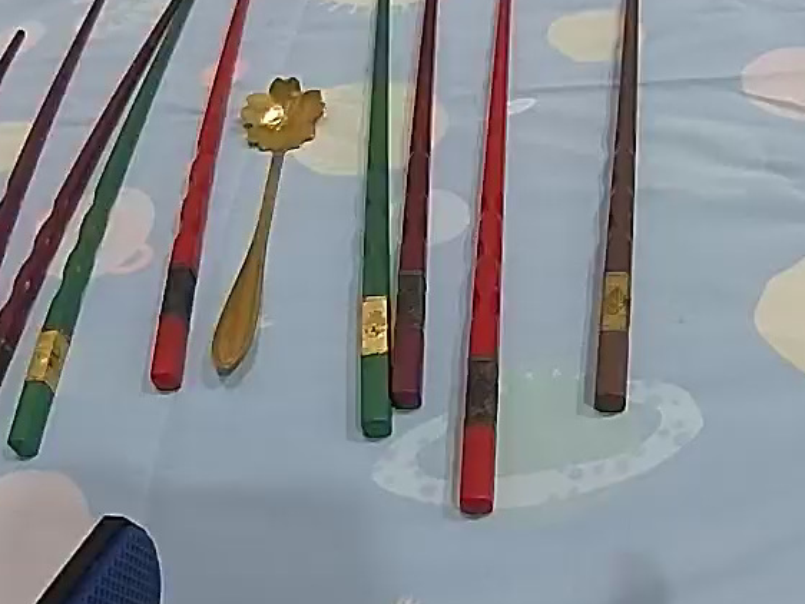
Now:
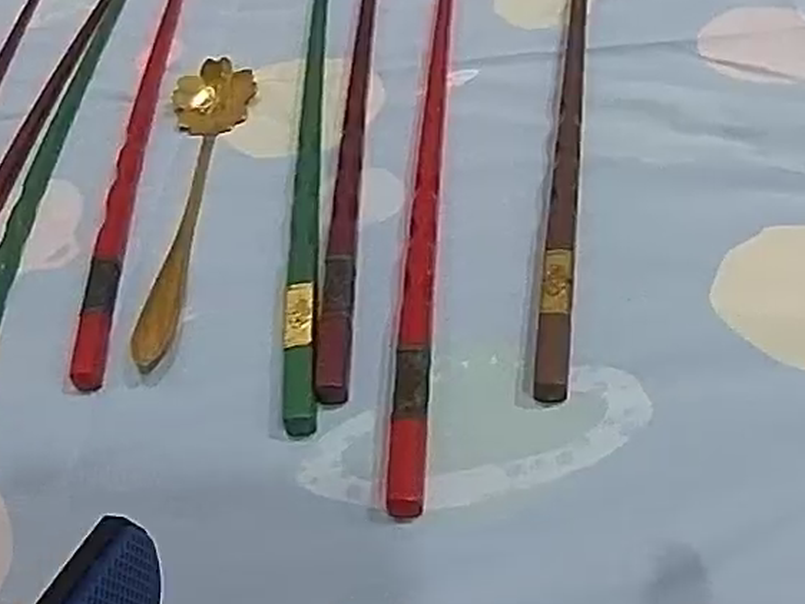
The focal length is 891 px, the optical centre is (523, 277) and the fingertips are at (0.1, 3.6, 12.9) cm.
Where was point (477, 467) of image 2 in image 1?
[542, 471]
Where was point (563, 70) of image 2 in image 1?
[617, 103]
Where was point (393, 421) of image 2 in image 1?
[465, 426]
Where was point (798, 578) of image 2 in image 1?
out of view
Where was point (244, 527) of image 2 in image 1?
[317, 522]
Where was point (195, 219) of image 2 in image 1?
[268, 232]
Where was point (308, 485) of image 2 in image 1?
[384, 484]
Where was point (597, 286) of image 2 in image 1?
[651, 307]
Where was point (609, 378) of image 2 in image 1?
[663, 392]
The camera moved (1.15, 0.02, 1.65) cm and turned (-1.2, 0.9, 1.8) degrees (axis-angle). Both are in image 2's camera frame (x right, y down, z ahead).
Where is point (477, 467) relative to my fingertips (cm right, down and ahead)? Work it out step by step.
Match in image 1: (542, 471)
Lens distortion: small
With the camera's turn undone = (542, 471) rotated by (1.2, -0.9, -1.8) degrees = (534, 451)
Parallax in x = 534 - 477 = 57 px
Pixels from centre = 534 - 523 = 11 px
Depth = (focal length * move right - pixels from centre * move ahead) / parallax = (891 * 1.15 - 11 * 1.65) / 57 = (1024.65 - 18.15) / 57 = 1006.5 / 57 = 17.7 cm
Right of the camera = (x - centre x) * depth / focal length = (477 - 523) * 17.7 / 891 = -0.9 cm
Down from the camera = (y - centre y) * depth / focal length = (467 - 277) * 17.7 / 891 = 3.8 cm
From the fingertips = (right, down, depth) - fingertips = (-0.9, 3.8, 17.7) - (0.1, 3.6, 12.9) = (-1.0, 0.2, 4.8) cm
Between the fingers? no
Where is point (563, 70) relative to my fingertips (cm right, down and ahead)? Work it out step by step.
Match in image 1: (617, 103)
Lens distortion: small
With the camera's turn undone = (617, 103) rotated by (1.2, -0.9, -1.8) degrees = (597, 81)
Parallax in x = 597 - 563 = 34 px
Pixels from centre = 597 - 523 = 74 px
Depth = (focal length * move right - pixels from centre * move ahead) / parallax = (891 * 1.15 - 74 * 1.65) / 34 = (1024.65 - 122.1) / 34 = 902.55 / 34 = 26.5 cm
Right of the camera ≈ 1.2 cm
Down from the camera ≈ -6.3 cm
From the fingertips = (right, down, depth) - fingertips = (1.2, -6.3, 26.5) - (0.1, 3.6, 12.9) = (1.1, -9.9, 13.6) cm
Between the fingers? no
